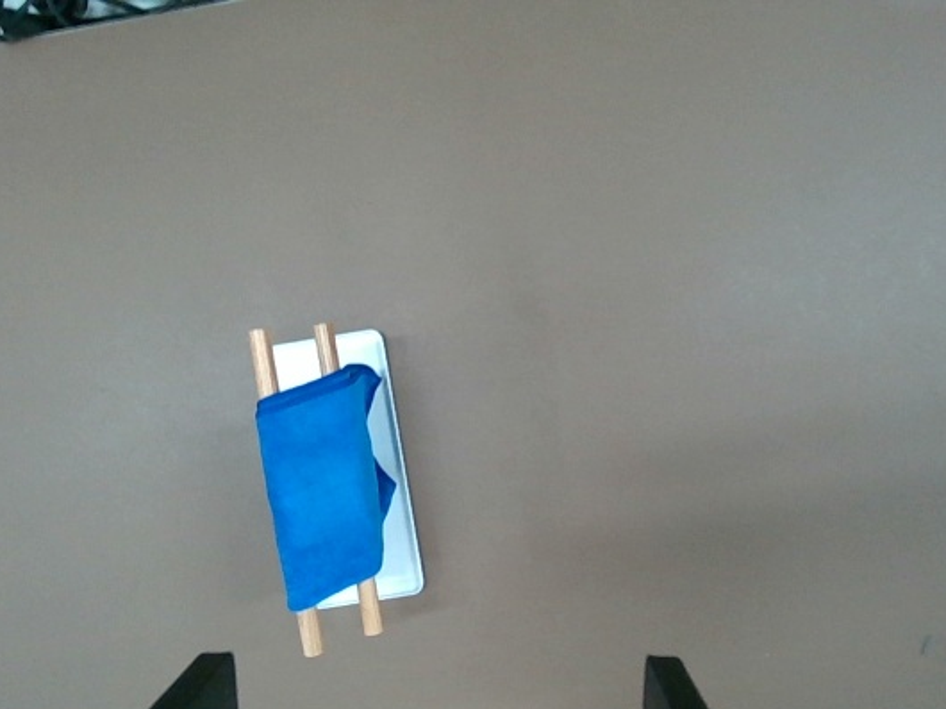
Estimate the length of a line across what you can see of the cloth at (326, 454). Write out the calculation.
True span: about 14.7 cm
Edge pixels: (314, 381), (348, 584)
Span in pixels = sqrt((348 - 314)^2 + (584 - 381)^2) = 206 px
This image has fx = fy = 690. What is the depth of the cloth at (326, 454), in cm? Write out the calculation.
Depth = focal length * true span / span in pixels = 690 * 14.7 / 206 = 49.2 cm
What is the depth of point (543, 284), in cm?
61.8
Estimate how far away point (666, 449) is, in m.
0.625
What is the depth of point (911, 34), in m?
0.604
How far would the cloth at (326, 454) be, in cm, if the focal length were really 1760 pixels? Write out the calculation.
Depth = focal length * true span / span in pixels = 1760 * 14.7 / 206 = 125.6 cm
